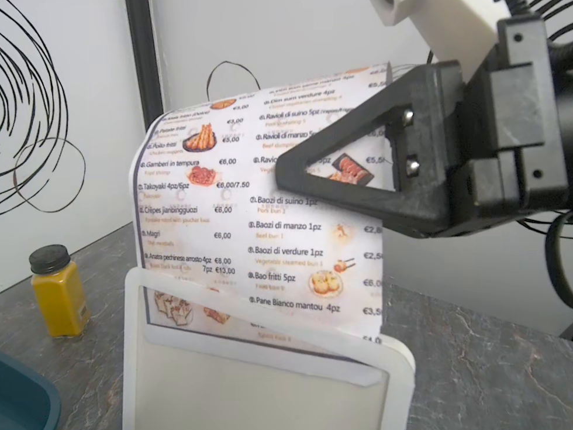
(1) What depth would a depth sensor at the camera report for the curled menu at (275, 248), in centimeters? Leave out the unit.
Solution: 19.5
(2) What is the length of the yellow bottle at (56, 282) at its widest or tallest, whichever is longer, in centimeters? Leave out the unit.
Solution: 11.1
